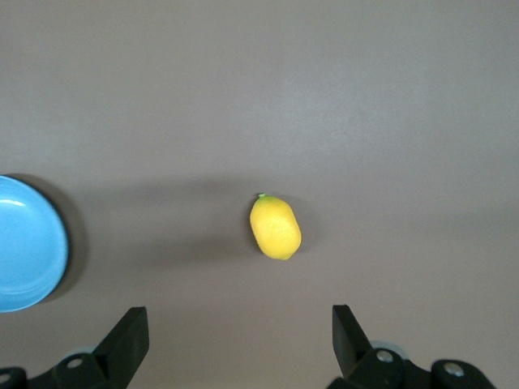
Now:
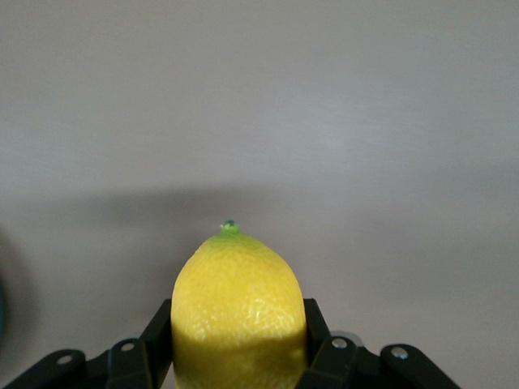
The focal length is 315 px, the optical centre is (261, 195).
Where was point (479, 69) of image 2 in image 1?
[375, 84]
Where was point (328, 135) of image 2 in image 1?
[277, 128]
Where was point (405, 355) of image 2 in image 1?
on the gripper
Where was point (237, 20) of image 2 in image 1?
[216, 54]
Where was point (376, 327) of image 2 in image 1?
[310, 253]
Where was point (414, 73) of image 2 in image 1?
[332, 87]
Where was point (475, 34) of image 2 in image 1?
[372, 62]
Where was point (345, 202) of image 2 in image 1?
[288, 172]
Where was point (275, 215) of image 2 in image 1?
[243, 181]
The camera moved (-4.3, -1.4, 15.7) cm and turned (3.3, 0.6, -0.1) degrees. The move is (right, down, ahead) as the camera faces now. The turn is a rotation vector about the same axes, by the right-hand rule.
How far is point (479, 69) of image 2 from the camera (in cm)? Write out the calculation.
In image 1: (375, 84)
Lens distortion: small
Without the rotation = (375, 84) rotated by (-3.3, -0.6, 0.1) degrees = (369, 105)
Shift in x = 369 − 479 = -110 px
Pixels from centre = 369 − 261 = 108 px
Depth = (focal length × move right − pixels from centre × move ahead) / shift = (315 × (-4.3) − 108 × 15.7) / (-110) = (-1354.5 − 1695.6) / (-110) = -3050.1 / (-110) = 27.7 cm
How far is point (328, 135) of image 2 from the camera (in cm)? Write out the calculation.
In image 1: (277, 128)
Lens distortion: small
Without the rotation = (277, 128) rotated by (-3.3, -0.6, 0.1) degrees = (274, 147)
Shift in x = 274 − 328 = -54 px
Pixels from centre = 274 − 261 = 13 px
Depth = (focal length × move right − pixels from centre × move ahead) / shift = (315 × (-4.3) − 13 × 15.7) / (-54) = (-1354.5 − 204.1) / (-54) = -1558.6 / (-54) = 28.9 cm
